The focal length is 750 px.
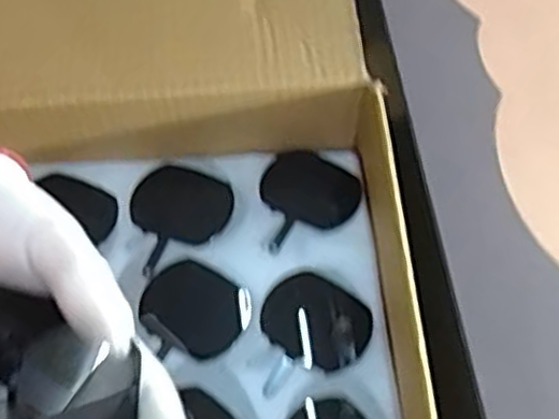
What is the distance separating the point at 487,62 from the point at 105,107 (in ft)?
0.679

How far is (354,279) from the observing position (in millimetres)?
407

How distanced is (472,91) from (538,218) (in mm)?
82

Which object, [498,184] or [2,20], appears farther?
[2,20]

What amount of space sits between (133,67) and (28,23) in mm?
71

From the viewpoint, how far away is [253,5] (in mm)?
424

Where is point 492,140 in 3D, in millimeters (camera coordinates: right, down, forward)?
(110, -36, 387)

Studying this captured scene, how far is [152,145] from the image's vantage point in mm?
436

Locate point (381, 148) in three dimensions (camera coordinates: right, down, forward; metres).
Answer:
(0.053, -0.032, 0.391)

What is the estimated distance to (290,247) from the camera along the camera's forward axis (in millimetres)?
414

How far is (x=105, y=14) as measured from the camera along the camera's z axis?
42.0 centimetres

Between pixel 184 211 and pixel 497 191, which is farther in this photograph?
pixel 184 211

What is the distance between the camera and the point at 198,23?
417mm

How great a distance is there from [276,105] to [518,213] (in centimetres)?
13.9

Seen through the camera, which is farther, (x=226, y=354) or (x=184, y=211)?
(x=184, y=211)

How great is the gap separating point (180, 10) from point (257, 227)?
130 millimetres

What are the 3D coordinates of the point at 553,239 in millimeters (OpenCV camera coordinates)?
(132, 14, 364)

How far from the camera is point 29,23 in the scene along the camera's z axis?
41.7cm

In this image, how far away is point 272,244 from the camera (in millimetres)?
416

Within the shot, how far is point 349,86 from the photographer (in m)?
0.400

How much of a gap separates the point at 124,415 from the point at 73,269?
0.070m
